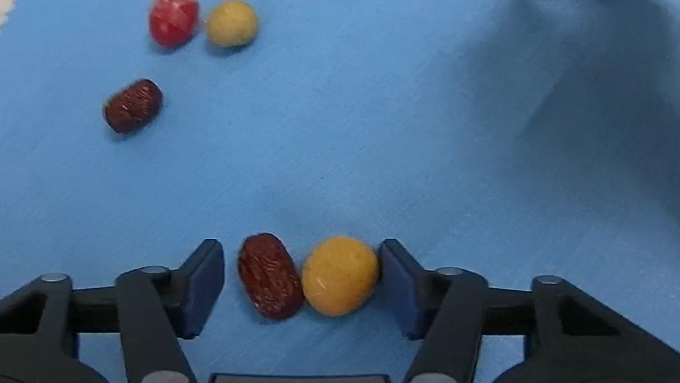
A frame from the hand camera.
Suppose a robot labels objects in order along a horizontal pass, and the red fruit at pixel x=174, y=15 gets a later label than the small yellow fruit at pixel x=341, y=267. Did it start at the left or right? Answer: right
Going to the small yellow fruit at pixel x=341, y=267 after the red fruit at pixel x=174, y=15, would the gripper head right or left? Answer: right
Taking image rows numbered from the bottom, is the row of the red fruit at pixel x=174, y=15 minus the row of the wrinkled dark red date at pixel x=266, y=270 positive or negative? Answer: positive
